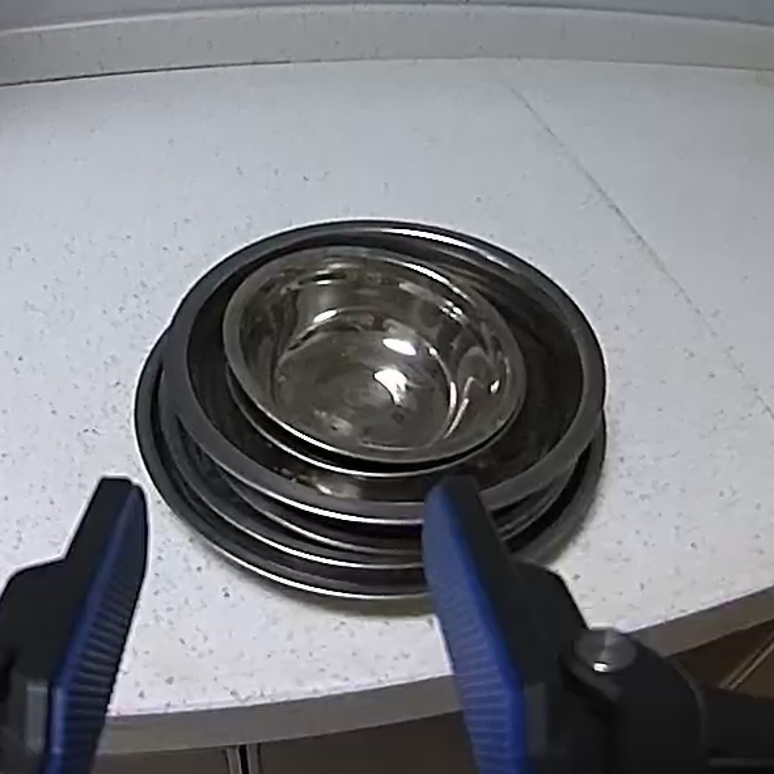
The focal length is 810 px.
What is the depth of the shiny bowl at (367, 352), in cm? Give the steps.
Real size ≈ 12.7 cm
Opposite edges: (227, 306), (520, 404)
Size in the image = sqrt((520 - 227)^2 + (404 - 306)^2) = 309 px
Depth = focal length * real size / size in the image = 810 * 12.7 / 309 = 33.3 cm
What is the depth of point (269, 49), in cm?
67.2
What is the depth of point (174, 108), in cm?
61.0
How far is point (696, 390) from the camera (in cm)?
36.8
